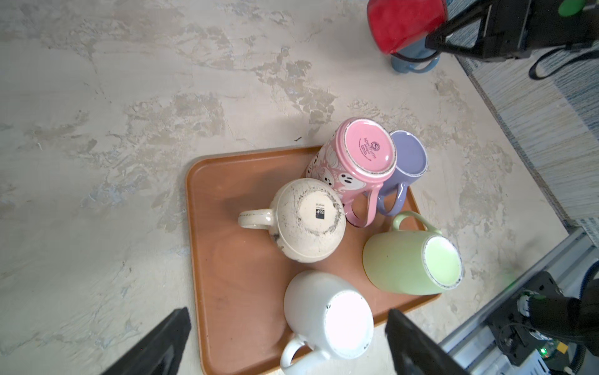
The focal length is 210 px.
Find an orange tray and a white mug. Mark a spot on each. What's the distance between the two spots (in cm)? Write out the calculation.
Orange tray: at (244, 272), depth ≈ 28.5 cm
White mug: at (302, 220), depth ≈ 23.5 cm
Offset across the image ≈ 10.6 cm
Depth offset = 28.5 - 23.5 = 5.0 cm
Total distance = sqrt(offset across the image^2 + depth offset^2) = sqrt(10.6^2 + 5.0^2) = 11.7 cm
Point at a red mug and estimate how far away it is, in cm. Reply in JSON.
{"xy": [402, 21], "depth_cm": 28.5}
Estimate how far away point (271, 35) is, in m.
0.443
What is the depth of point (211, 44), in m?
0.396
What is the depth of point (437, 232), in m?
0.266
